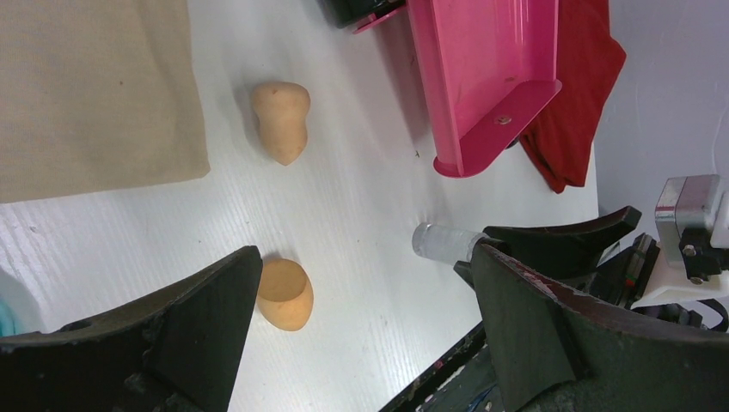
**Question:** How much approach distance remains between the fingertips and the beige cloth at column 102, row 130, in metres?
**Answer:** 0.076 metres

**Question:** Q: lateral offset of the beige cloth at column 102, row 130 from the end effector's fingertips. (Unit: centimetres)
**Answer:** left: 14.0 centimetres

